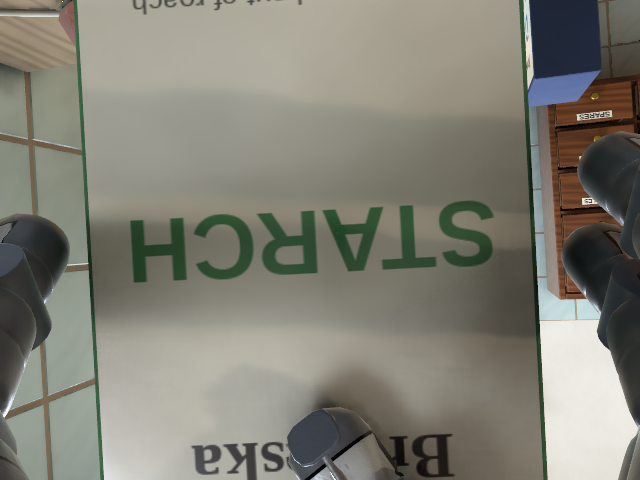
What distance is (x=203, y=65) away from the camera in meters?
0.117

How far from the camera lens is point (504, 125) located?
116mm

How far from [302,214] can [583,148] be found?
1.605 metres

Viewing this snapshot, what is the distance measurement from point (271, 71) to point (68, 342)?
637mm

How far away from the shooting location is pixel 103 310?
118 millimetres

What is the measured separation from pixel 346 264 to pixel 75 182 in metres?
0.655

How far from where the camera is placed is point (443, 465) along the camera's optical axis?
0.117m

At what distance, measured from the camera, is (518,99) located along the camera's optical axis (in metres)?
0.116

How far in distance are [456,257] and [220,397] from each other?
0.199 ft

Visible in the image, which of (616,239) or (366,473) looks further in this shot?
(616,239)

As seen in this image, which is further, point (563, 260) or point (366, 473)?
point (563, 260)

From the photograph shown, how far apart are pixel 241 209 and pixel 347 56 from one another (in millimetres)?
41

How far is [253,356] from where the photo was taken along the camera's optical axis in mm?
118

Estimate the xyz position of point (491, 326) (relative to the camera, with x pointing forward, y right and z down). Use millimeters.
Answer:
(116, 38, 19)

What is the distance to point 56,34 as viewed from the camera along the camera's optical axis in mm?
513

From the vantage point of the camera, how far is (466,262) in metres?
0.116

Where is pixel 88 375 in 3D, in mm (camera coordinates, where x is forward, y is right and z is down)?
(684, -298, 175)

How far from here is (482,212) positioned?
4.58 inches

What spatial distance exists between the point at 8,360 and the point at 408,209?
8.2cm

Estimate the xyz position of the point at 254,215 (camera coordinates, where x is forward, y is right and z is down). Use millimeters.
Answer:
(117, -14, -5)
